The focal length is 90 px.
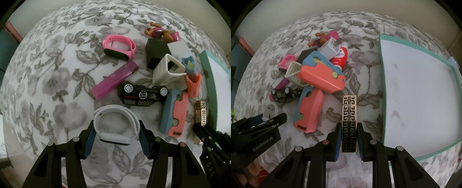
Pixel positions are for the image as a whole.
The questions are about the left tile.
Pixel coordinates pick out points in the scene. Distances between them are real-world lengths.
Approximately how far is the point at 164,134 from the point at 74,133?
0.456 feet

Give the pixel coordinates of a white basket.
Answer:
(169, 71)

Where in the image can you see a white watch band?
(116, 125)

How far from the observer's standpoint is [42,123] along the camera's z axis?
4.85 inches

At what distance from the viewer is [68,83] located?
0.453 ft

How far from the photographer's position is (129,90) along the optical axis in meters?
0.10

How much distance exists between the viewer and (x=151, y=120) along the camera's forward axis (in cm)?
11.9

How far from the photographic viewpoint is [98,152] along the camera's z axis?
0.11m

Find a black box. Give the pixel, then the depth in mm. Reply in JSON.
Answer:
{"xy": [156, 52], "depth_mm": 115}

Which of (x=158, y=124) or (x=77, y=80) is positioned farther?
(x=77, y=80)

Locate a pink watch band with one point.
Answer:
(119,47)

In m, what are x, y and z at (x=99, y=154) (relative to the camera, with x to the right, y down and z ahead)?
(-0.024, 0.088, 0.110)

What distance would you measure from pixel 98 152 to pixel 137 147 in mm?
56

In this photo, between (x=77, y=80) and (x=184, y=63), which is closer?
(x=184, y=63)

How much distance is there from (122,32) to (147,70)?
0.345ft

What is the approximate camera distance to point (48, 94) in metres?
0.14

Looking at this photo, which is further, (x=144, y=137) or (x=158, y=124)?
(x=158, y=124)

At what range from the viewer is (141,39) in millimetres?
155

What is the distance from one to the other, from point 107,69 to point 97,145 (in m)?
0.12

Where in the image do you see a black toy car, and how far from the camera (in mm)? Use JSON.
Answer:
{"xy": [143, 94], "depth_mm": 100}

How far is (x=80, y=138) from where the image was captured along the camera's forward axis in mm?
77

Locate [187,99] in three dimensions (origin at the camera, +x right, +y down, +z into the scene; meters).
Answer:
(0.110, 0.006, 0.105)

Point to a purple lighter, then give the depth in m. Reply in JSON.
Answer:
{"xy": [114, 79], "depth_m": 0.128}
